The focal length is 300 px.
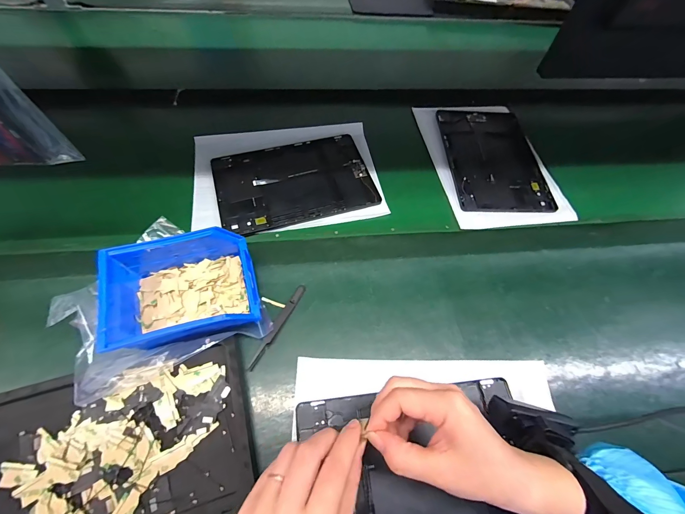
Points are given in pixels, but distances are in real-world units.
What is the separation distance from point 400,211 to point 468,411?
0.32 m

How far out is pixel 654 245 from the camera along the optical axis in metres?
0.45

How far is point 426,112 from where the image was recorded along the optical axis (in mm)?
586

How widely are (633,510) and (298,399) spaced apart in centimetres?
27.6

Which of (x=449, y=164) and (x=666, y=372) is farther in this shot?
(x=449, y=164)

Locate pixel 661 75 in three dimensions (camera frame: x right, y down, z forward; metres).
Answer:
(0.616, -0.351, 0.578)

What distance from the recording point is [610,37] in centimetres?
51.4

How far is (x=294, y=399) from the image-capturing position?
0.33 meters

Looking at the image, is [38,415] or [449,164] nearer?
[38,415]

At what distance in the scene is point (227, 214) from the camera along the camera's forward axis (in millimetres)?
441

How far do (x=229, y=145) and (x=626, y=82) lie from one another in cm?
76.3

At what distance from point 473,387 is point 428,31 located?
87.9 cm

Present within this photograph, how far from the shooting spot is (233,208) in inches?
17.69

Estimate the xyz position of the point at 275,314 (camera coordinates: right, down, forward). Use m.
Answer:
(-0.081, 0.069, 0.361)

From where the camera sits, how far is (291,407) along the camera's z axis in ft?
1.05

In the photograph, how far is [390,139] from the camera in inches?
27.37

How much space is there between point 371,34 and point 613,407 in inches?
37.19

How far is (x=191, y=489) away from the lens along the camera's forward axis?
280mm

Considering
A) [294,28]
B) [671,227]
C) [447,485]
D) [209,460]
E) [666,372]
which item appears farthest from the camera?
[294,28]

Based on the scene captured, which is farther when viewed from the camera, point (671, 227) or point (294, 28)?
point (294, 28)

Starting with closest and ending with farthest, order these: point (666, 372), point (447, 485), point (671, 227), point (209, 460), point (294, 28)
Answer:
point (447, 485)
point (209, 460)
point (666, 372)
point (671, 227)
point (294, 28)

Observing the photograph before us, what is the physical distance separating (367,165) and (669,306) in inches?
18.38

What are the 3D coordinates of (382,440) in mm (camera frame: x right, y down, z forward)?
(29, 134, 218)
